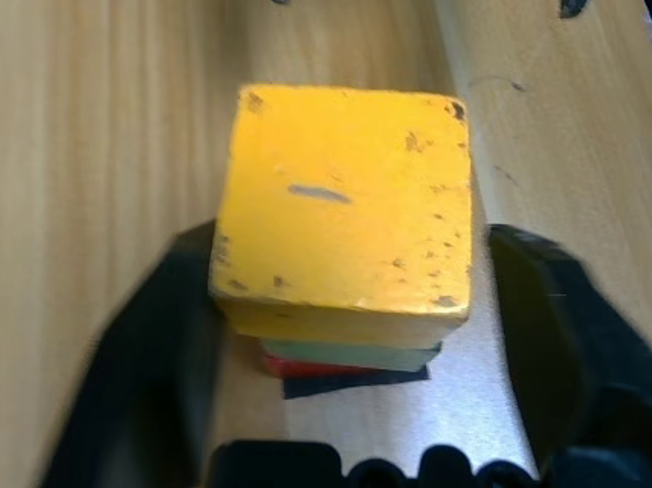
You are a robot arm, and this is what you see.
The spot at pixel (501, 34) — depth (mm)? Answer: 248 mm
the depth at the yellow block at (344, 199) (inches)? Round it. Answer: 4 in
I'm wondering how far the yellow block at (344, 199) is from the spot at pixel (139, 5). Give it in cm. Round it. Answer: 20 cm
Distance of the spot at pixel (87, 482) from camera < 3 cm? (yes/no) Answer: no
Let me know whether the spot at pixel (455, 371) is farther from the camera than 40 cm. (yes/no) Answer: no
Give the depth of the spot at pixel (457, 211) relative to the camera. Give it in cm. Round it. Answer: 10 cm
